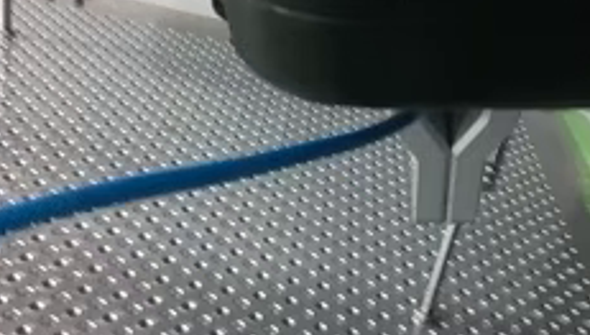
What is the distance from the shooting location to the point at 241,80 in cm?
77.1

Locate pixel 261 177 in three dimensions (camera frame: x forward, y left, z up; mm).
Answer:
(618, 26, -8)

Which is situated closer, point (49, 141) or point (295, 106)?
point (49, 141)

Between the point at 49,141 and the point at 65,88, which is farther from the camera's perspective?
the point at 65,88

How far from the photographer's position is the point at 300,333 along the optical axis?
1.550 feet

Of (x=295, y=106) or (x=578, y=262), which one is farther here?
(x=295, y=106)

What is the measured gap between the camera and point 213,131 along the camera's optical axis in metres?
0.67

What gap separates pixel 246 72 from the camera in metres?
0.79

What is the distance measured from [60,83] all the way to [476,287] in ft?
1.29

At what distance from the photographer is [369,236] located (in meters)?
0.57

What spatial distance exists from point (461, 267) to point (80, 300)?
0.853 ft

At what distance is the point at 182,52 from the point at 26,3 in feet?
0.55

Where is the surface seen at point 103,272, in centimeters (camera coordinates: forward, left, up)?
(49.2, 11.5, -6.4)

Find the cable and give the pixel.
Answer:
(95, 200)

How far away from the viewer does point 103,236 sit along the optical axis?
52.2 cm

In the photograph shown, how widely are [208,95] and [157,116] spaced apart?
68mm

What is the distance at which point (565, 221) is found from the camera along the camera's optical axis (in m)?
0.65

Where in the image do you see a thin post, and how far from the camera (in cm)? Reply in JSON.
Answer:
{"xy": [432, 282], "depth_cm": 49.0}

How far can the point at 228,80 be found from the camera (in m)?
0.77
